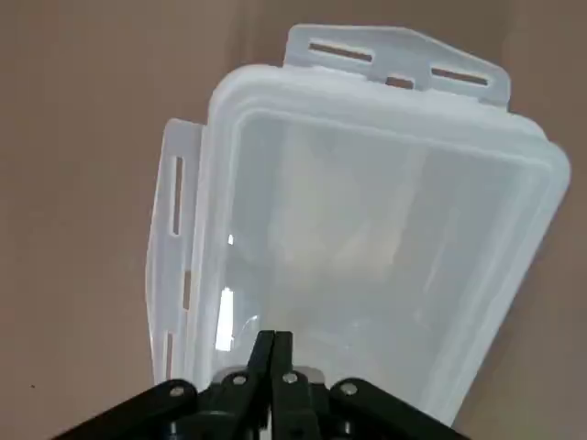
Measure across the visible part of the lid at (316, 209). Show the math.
Physical size ≈ 26.5 cm
Endpoints: (157, 187), (539, 242)
Size in the image = √((539 - 157)² + (242 - 187)²) = 386 px
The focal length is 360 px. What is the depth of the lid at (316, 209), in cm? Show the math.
Depth = focal length × physical size / size in the image = 360 × 26.5 / 386 = 24.7 cm
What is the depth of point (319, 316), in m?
0.28
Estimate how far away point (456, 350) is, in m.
0.26
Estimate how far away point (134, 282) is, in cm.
30.4
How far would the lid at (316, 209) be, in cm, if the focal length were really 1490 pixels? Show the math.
Depth = focal length × physical size / size in the image = 1490 × 26.5 / 386 = 102.3 cm
